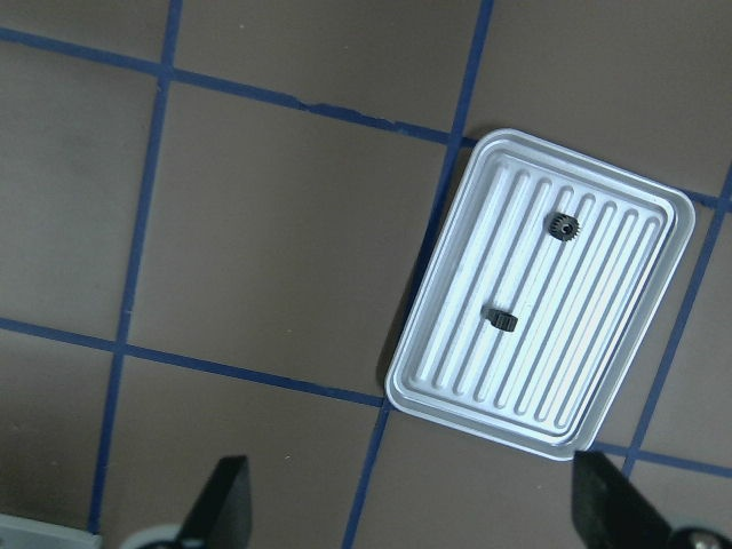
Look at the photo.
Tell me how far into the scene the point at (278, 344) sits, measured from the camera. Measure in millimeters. 471 mm or so.
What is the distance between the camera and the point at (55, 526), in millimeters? About 504 mm from the camera.
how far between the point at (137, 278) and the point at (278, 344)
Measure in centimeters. Around 13 cm.
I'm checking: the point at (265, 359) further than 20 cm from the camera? yes
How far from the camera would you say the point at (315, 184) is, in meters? I'd say 0.44 m.
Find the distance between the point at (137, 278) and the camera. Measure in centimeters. It's roughly 46 cm from the lens.
